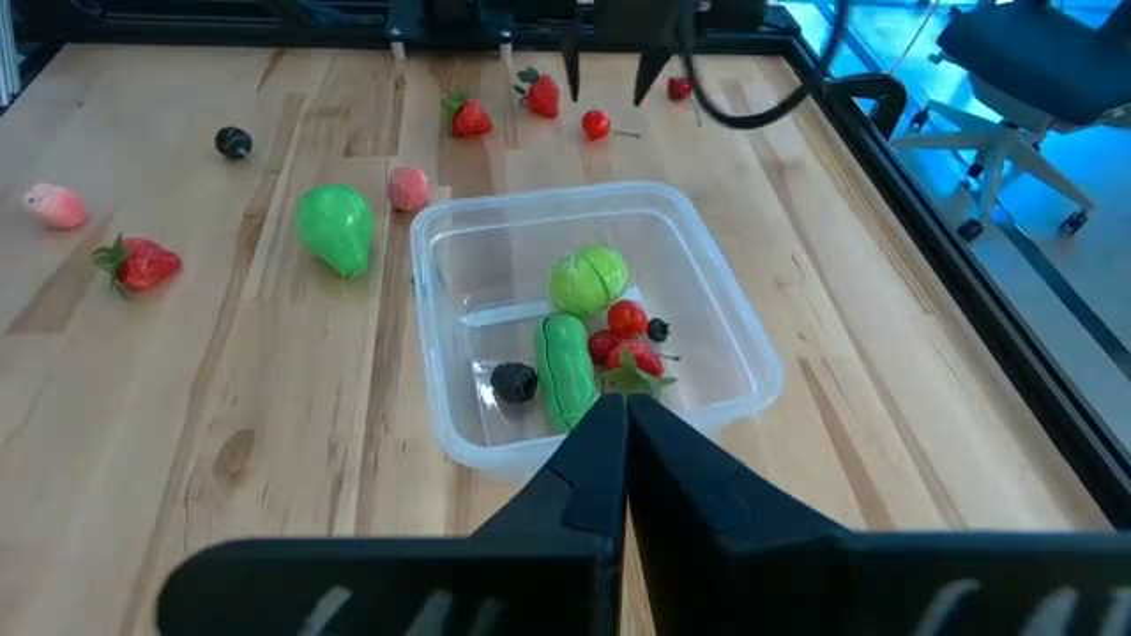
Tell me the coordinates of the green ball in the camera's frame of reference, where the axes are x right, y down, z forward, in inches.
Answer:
0.3, -1.0, 14.1
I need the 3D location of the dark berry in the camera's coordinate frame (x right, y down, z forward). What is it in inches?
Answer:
-1.4, 1.4, 12.7
